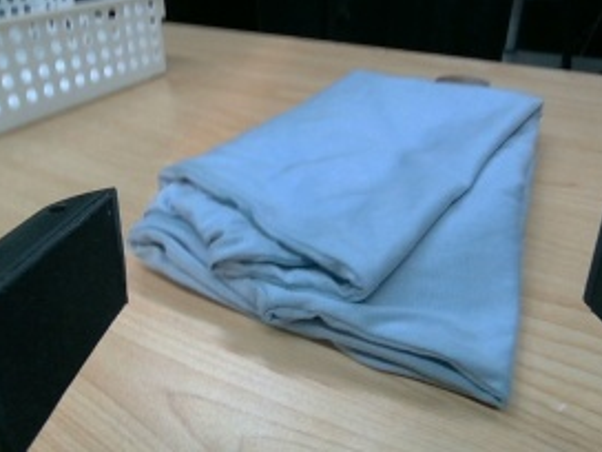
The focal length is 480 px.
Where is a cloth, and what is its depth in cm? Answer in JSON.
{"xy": [368, 204], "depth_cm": 20.9}
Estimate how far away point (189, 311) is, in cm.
19.7
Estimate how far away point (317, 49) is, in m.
0.581
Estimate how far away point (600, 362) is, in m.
0.171
